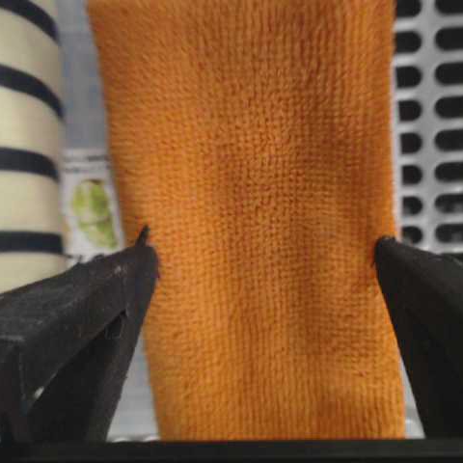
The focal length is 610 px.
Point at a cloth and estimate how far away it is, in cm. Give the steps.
Position in the image: (260, 212)
Endpoints: (124, 222), (391, 215)
Span in the image = sqrt((391 - 124)**2 + (222 - 215)**2) = 267 px
Physical span ~ 7.4 cm
Distance = focal length * physical span / span in the image = 610 * 7.4 / 267 = 16.9 cm
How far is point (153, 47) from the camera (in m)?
0.148
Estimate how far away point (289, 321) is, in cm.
16.3
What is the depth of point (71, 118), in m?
0.180
